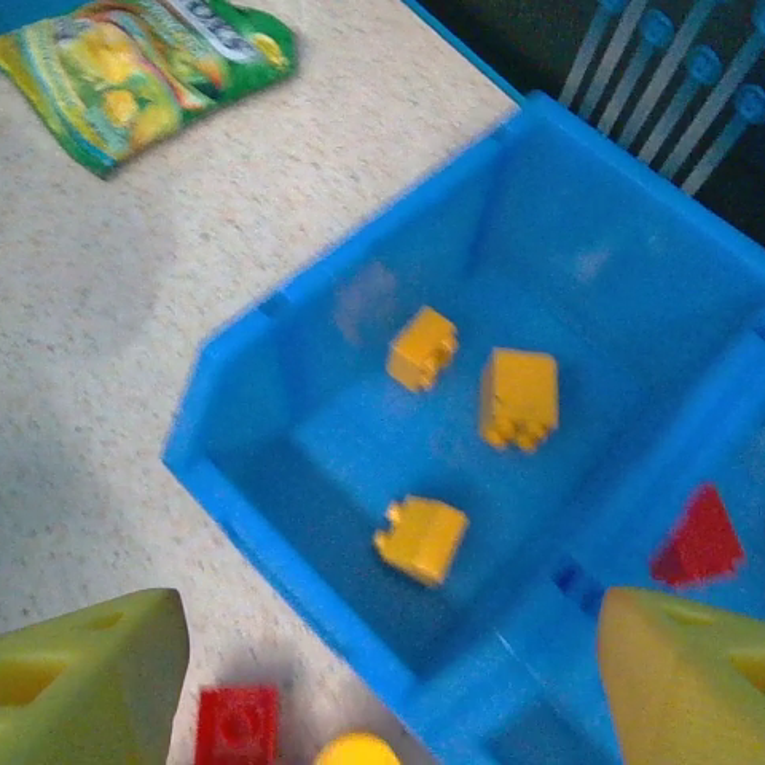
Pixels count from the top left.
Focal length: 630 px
[request] Which half of the frame is the better place to drop a tool that must not touch the green packet at [134, 66], right or left?
[reply] Right.
[request] To get the green packet at [134, 66] out of the picture by the shortest sideways route, do I slide it left or right?
[reply] Left.
